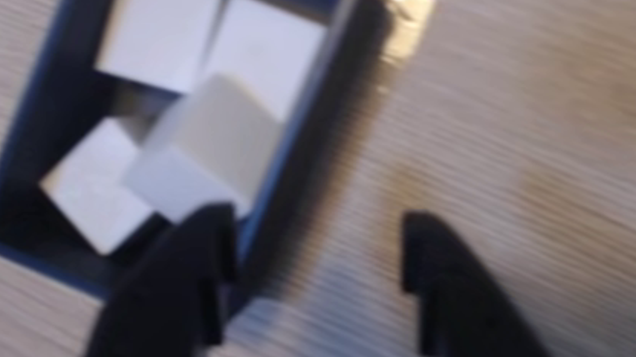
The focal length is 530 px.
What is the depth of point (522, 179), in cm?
17.0
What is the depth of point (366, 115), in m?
0.177
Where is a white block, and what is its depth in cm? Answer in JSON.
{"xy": [161, 23], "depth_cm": 16.9}
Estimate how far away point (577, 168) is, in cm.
16.8
